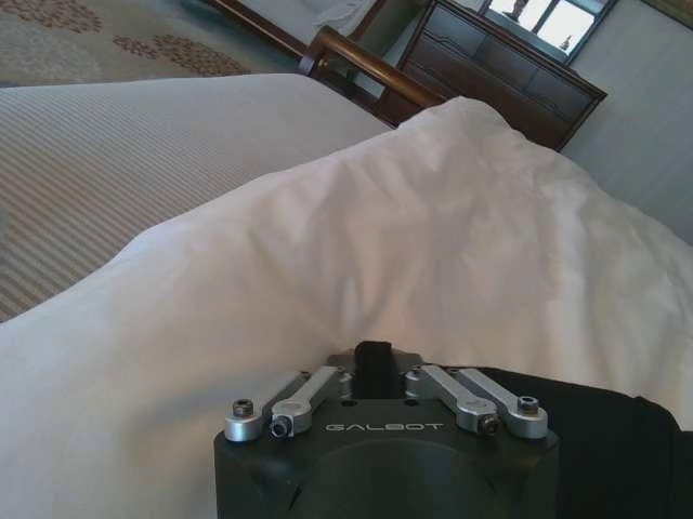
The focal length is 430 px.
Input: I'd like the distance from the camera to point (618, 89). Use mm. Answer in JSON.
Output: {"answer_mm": 2755}
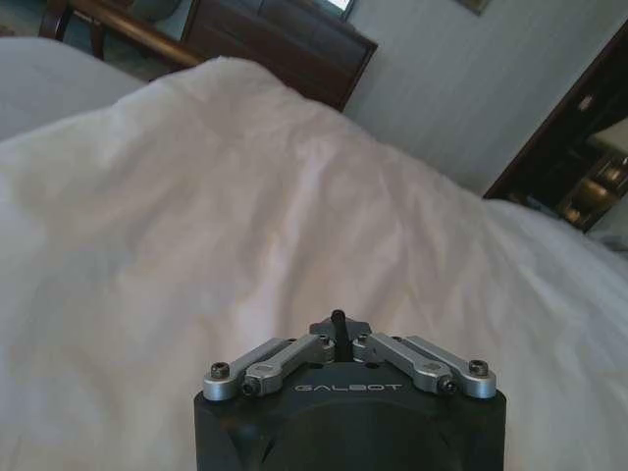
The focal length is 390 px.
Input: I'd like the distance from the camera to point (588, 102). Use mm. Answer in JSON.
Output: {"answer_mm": 2951}
